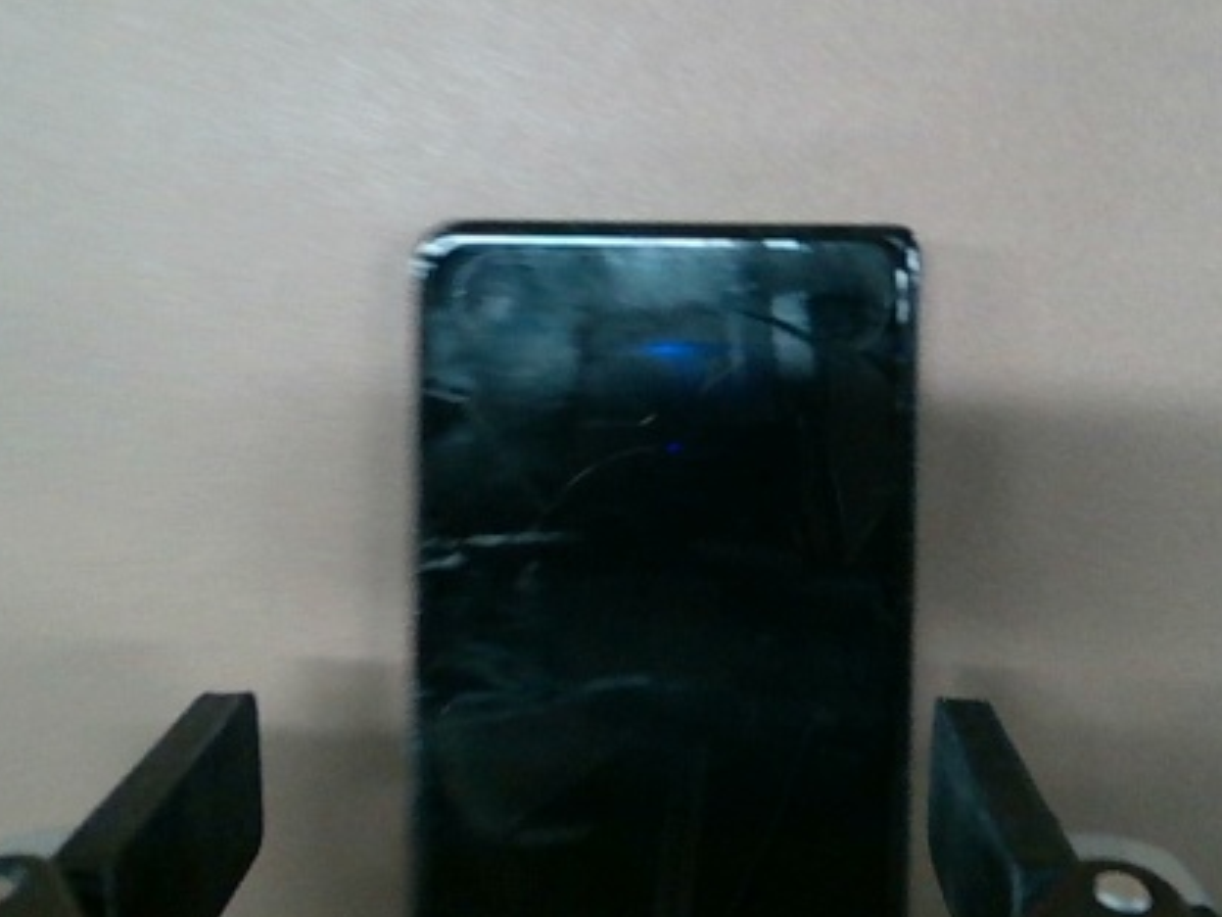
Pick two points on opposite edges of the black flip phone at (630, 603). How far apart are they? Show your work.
Actual size ≈ 6.5 cm
Opposite edges: (418, 603), (912, 603)
Apparent size = 912 − 418 = 494 px
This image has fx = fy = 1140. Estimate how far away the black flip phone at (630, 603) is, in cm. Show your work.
Depth = focal length × actual size ÷ apparent size = 1140 × 6.5 ÷ 494 = 15.0 cm
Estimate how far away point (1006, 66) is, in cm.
17.0
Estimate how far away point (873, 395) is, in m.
0.148
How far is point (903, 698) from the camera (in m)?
0.150
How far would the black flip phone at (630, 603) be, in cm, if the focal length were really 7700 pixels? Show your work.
Depth = focal length × actual size ÷ apparent size = 7700 × 6.5 ÷ 494 = 101.3 cm
